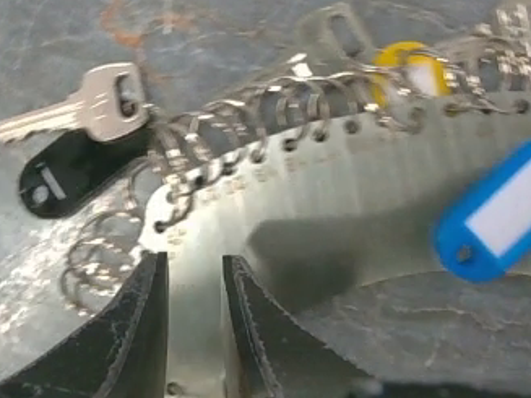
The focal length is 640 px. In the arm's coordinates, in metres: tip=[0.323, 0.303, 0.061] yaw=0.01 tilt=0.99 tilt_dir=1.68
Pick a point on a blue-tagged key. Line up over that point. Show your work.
Blue-tagged key: pixel (499, 210)
Where the gripper would land: (219, 267)
Gap right in the image: about 0.079 m
Gap up in the image: about 0.015 m
Image right, in the arm's axes = (cos(yaw), sin(yaw)) = (cos(0.01), sin(0.01)) = (1.000, 0.010)
Image up, in the arm's axes = (-sin(yaw), cos(yaw)) = (-0.010, 1.000)
Move = gap right * image right + gap up * image up = 0.079 * (1.000, 0.010) + 0.015 * (-0.010, 1.000) = (0.079, 0.016) m
Goal = tip + move = (0.323, 0.303) + (0.079, 0.016) = (0.402, 0.319) m
Distance to move = sqrt(0.079^2 + 0.016^2) = 0.081 m
Lined up already (within 0.02 m)? 0.081 >= 0.02, so no
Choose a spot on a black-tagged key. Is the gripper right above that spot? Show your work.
Black-tagged key: pixel (64, 177)
Where the gripper would land: (219, 267)
Gap right in the image: about -0.049 m
Gap up in the image: about 0.028 m
Image right, in the arm's axes = (cos(yaw), sin(yaw)) = (cos(0.01), sin(0.01)) = (1.000, 0.010)
Image up, in the arm's axes = (-sin(yaw), cos(yaw)) = (-0.010, 1.000)
Move = gap right * image right + gap up * image up = -0.049 * (1.000, 0.010) + 0.028 * (-0.010, 1.000) = (-0.049, 0.028) m
Goal = tip + move = (0.323, 0.303) + (-0.049, 0.028) = (0.274, 0.331) m
Distance to move = sqrt((-0.049)^2 + 0.028^2) = 0.056 m
Lined up (within 0.02 m)? 0.056 >= 0.02, so no
